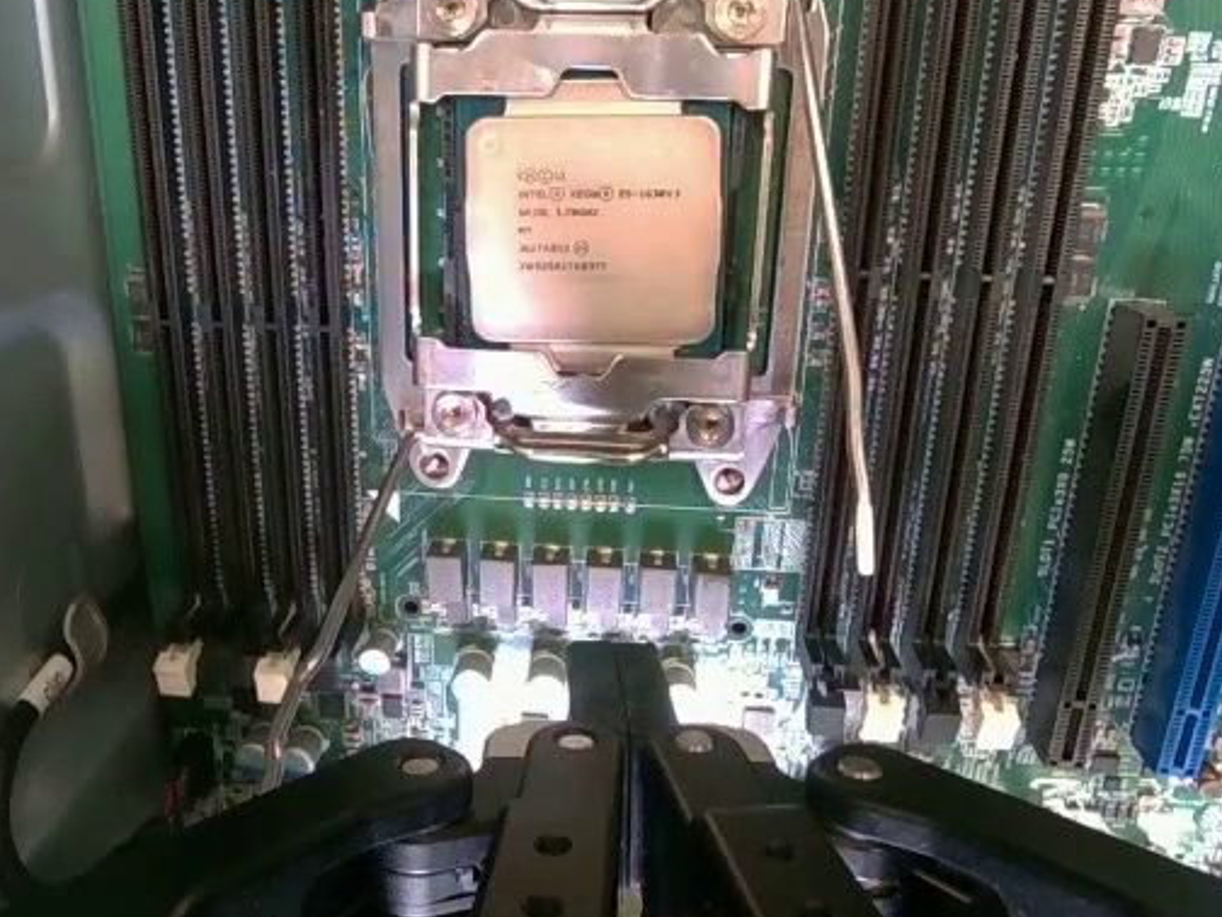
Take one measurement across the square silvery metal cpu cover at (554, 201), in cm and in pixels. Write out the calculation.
True size ≈ 7.5 cm
Edge pixels: (374, 201), (813, 201)
Apparent size = 813 - 374 = 439 px
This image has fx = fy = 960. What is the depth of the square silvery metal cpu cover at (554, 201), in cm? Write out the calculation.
Depth = focal length * true size / apparent size = 960 * 7.5 / 439 = 16.4 cm
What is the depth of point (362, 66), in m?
0.16
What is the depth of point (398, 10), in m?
0.16
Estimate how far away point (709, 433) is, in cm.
17.1
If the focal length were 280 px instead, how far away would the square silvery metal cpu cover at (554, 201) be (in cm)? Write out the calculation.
Depth = focal length * true size / apparent size = 280 * 7.5 / 439 = 4.8 cm
